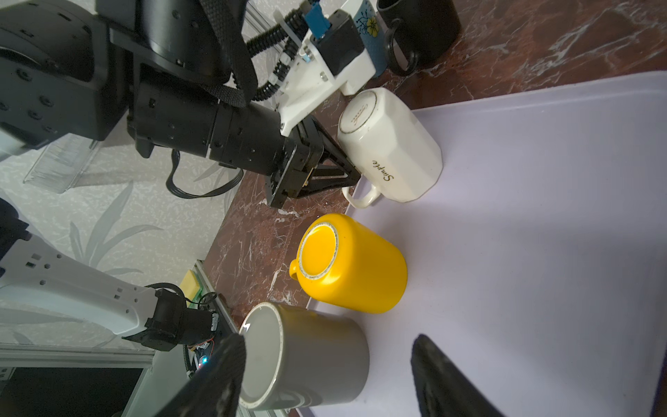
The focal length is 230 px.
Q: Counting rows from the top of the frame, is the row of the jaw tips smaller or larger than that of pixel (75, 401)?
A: smaller
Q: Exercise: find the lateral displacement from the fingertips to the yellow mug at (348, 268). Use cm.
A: right 2.2
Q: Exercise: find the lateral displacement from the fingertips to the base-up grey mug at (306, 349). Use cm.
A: left 1.3
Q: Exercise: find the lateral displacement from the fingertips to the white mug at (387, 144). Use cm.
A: right 6.3
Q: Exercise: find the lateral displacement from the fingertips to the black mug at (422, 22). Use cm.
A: right 13.3
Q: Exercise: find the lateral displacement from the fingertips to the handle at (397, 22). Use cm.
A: right 10.0
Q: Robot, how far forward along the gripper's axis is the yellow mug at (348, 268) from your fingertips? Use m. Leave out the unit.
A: 0.092
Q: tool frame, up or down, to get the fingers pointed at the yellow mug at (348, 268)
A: down
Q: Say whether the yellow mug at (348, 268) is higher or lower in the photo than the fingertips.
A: higher
